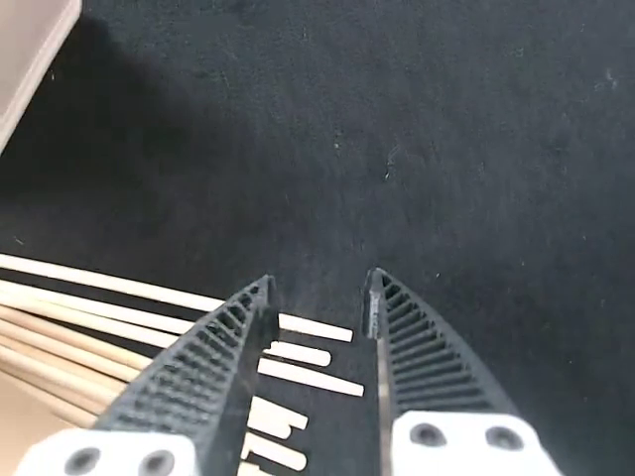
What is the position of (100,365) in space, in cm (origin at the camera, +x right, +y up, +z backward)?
(-8.8, -5.6, -18.9)

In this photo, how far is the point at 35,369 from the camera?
190 millimetres

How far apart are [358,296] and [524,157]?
4.02 inches

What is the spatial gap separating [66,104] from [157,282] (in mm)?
114

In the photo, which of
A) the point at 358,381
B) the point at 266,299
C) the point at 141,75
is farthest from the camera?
the point at 141,75

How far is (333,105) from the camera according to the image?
226mm

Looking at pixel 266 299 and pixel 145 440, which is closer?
pixel 145 440

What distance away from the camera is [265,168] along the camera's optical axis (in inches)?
8.54

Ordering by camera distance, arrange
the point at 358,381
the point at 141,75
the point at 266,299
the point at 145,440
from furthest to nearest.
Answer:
the point at 141,75, the point at 358,381, the point at 266,299, the point at 145,440

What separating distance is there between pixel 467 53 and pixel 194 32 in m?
0.15

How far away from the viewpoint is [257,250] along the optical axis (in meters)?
0.20

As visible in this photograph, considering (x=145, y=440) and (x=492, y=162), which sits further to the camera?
(x=492, y=162)

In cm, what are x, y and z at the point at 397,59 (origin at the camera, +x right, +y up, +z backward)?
(4.4, 8.9, -23.4)

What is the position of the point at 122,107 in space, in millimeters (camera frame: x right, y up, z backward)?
(-99, 65, -236)

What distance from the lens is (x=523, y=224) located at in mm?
200

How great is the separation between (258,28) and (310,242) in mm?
128

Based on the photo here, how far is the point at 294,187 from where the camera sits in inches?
8.37

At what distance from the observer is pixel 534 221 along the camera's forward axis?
0.656 ft

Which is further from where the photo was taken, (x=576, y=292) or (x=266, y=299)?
(x=576, y=292)

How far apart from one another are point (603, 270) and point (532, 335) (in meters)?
0.04

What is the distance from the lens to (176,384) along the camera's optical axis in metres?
0.09

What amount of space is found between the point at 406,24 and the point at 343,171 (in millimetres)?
93

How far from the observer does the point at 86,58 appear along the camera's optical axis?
0.25 metres
